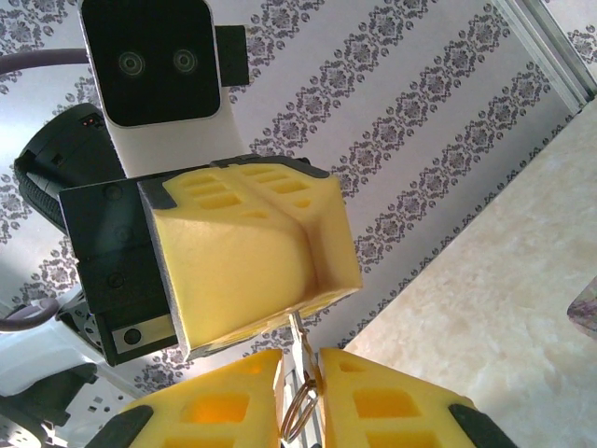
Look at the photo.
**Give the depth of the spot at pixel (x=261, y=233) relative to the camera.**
7.2 cm.

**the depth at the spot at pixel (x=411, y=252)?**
73.2 cm.

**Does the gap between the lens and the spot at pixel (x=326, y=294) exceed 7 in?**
No.

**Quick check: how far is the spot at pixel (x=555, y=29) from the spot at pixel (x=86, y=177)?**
76.5 cm.

